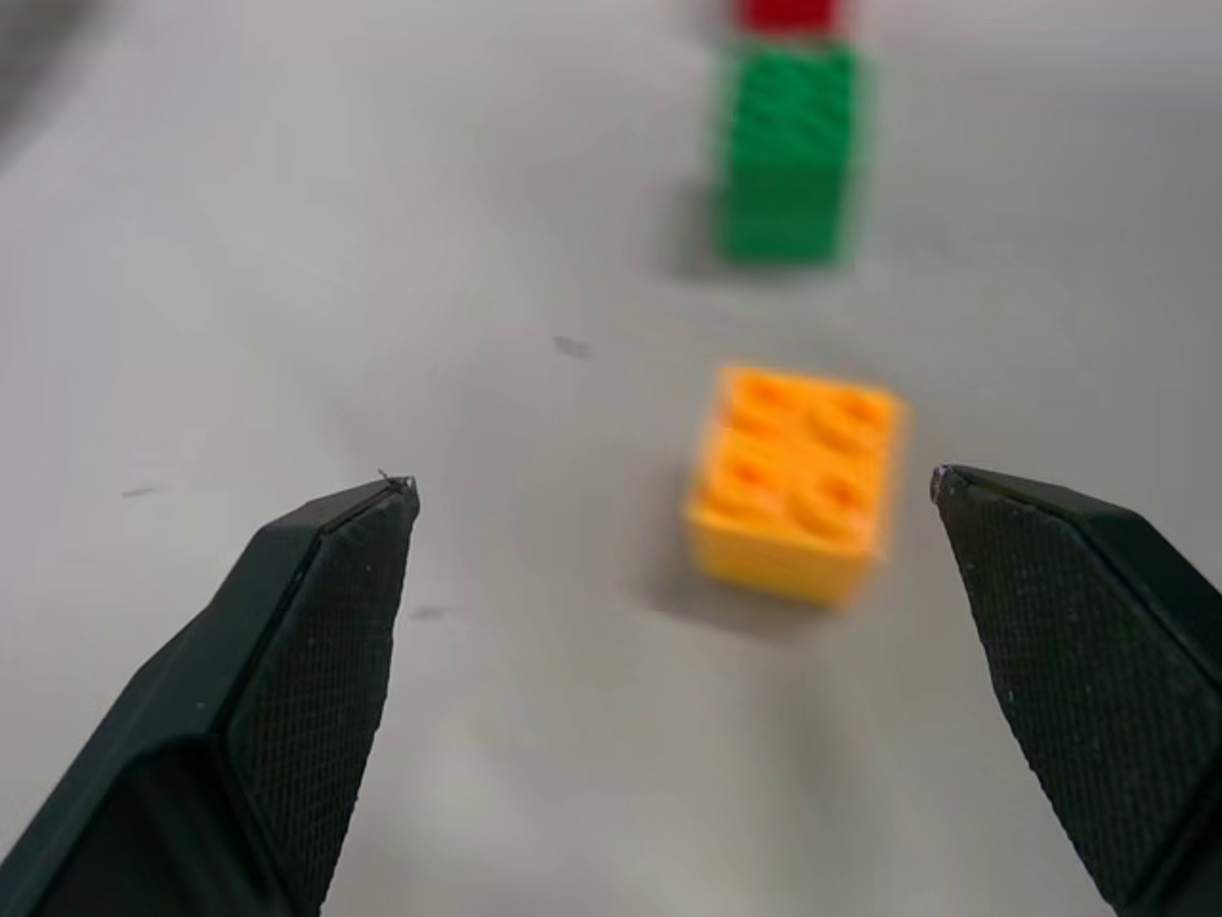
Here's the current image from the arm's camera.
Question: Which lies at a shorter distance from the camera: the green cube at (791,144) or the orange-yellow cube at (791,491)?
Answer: The orange-yellow cube is the nearer one.

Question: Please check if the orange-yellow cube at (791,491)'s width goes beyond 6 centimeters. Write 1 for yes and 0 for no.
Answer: 0

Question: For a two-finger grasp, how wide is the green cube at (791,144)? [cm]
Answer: Close to 2.7 centimeters.

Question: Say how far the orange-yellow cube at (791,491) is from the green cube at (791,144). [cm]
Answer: About 8.1 centimeters.

